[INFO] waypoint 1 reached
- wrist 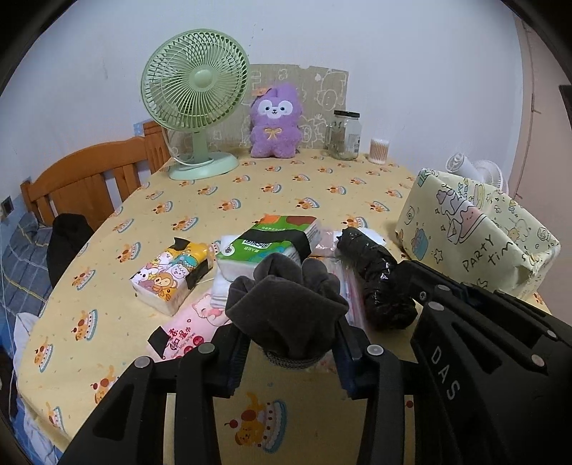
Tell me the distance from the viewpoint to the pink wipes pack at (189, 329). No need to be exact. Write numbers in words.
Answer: Fifteen centimetres
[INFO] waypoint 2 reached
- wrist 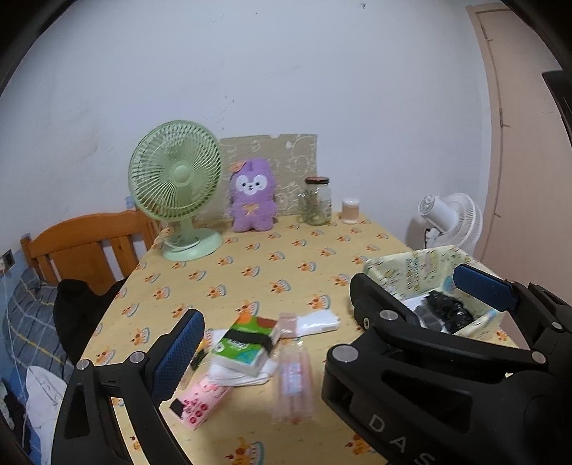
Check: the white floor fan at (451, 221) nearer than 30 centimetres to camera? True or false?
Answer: False
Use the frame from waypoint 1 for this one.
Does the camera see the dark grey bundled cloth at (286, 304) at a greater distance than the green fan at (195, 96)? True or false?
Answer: False
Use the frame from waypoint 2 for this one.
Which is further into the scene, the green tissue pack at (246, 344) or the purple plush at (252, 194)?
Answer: The purple plush
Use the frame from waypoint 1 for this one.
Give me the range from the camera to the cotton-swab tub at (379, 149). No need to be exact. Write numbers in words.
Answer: Fifty-five centimetres
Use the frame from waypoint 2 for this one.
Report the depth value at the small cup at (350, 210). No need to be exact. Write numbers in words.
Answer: Sixty-six centimetres
